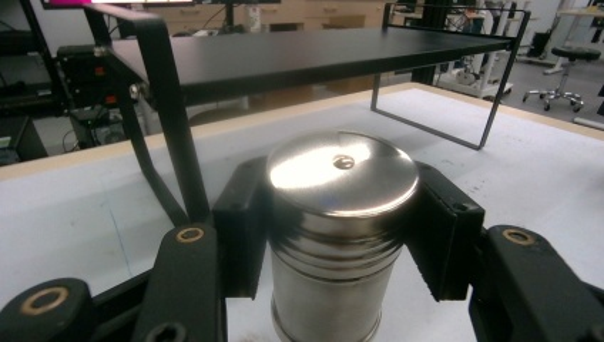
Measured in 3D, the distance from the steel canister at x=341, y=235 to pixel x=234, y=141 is 40.7 cm.
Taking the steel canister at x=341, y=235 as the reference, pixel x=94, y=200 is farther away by 26.3 cm.
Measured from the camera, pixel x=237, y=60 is 22.7 cm away.
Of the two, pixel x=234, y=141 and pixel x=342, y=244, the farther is pixel x=234, y=141.
